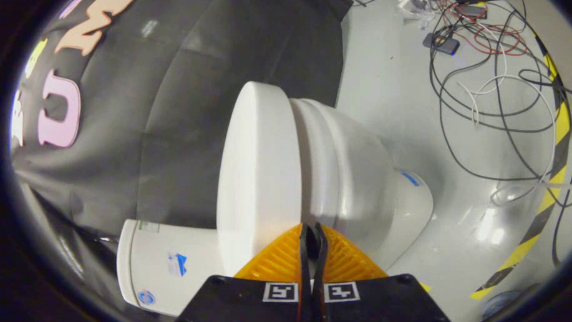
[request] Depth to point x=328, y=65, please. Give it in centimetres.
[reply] 73.1 centimetres
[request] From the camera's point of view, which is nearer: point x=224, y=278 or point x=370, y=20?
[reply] point x=224, y=278
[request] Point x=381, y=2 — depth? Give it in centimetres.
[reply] 56.3 centimetres
